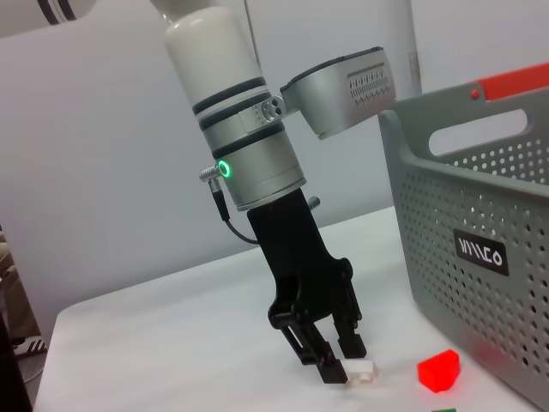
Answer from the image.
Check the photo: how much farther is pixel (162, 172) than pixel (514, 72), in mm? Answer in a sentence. It's 233 millimetres farther away.
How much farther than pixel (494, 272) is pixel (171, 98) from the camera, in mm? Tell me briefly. 397 millimetres more distance.
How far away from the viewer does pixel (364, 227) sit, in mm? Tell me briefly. Estimated at 770 millimetres.
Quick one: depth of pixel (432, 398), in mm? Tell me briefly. 380 millimetres.
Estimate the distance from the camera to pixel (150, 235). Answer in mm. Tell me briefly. Looks like 771 millimetres.
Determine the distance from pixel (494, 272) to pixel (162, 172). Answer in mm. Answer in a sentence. That's roughly 527 millimetres.
